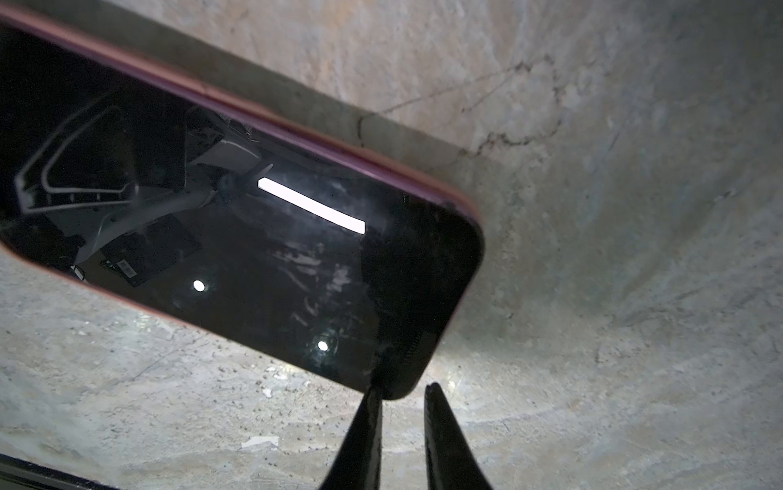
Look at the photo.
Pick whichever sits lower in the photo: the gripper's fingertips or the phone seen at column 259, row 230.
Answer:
The gripper's fingertips.
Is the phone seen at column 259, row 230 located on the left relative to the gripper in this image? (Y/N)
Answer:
Y.
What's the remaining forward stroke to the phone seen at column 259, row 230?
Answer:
0.3 inches.
